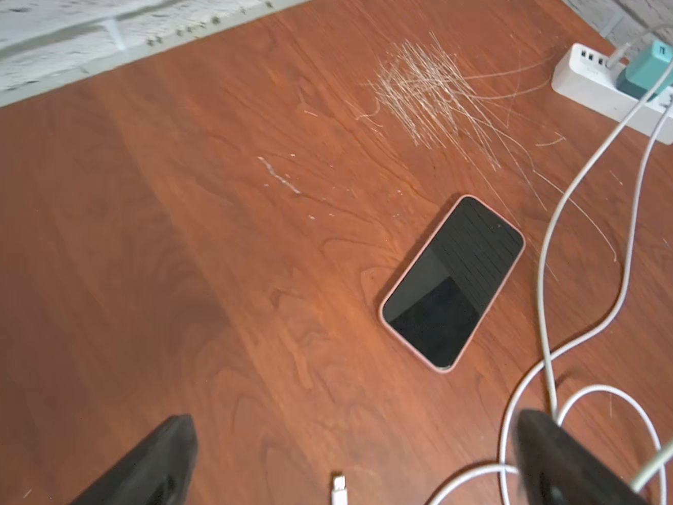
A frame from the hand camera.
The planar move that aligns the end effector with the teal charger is 296 mm to the right and 56 mm up.
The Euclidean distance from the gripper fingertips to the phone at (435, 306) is 204 mm.
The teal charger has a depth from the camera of 364 mm.
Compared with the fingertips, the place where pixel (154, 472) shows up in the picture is lower.
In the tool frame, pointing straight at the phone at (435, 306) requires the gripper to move down.
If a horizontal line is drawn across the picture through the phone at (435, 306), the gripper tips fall below it.
